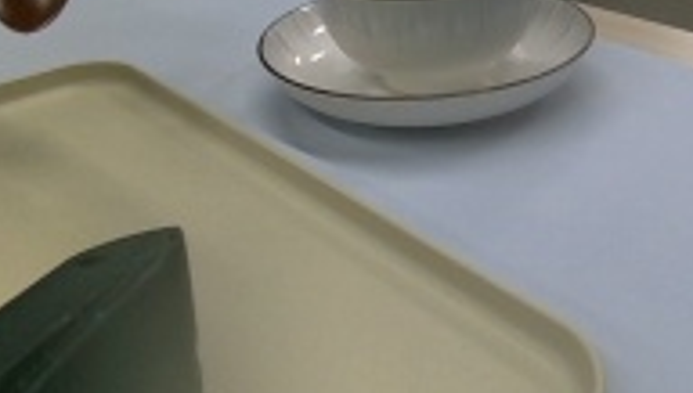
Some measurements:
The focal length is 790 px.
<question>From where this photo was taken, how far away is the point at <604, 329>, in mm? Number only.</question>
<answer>253</answer>
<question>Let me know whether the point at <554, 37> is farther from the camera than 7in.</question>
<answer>yes</answer>
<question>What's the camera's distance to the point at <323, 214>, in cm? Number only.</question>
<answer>32.7</answer>
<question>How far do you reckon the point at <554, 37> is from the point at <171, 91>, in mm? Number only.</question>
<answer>203</answer>
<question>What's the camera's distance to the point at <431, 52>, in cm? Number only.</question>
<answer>36.8</answer>
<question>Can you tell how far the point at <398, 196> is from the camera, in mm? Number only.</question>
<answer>343</answer>
